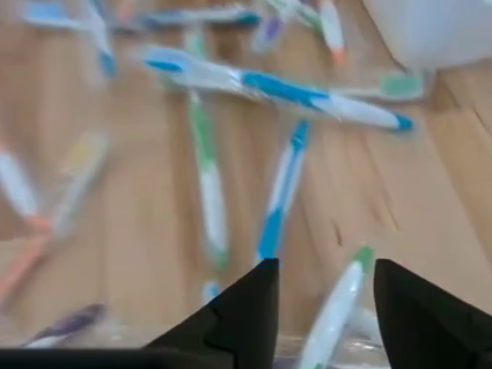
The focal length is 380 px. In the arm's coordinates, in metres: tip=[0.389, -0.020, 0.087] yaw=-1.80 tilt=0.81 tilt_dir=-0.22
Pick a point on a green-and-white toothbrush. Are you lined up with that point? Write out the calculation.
Green-and-white toothbrush: at (335, 315)
Going straight down, the gripper lands at: (314, 325)
Gap right in the image ≈ 0.010 m
Gap up in the image ≈ 0.004 m
Image right, in the arm's axes = (cos(yaw), sin(yaw)) = (cos(-1.80), sin(-1.80)) = (-0.227, -0.974)
Image up, in the arm's axes = (-sin(yaw), cos(yaw)) = (0.974, -0.227)
Move = gap right × image right + gap up × image up = 0.010 × (-0.227, -0.974) + 0.004 × (0.974, -0.227) = (0.002, -0.011) m
Target = tip + move = (0.389, -0.020) + (0.002, -0.011) = (0.391, -0.031) m
Distance to move = √(0.002² + (-0.011)²) = 0.011 m
Lined up (within 0.02 m)? 0.011 < 0.02, so yes
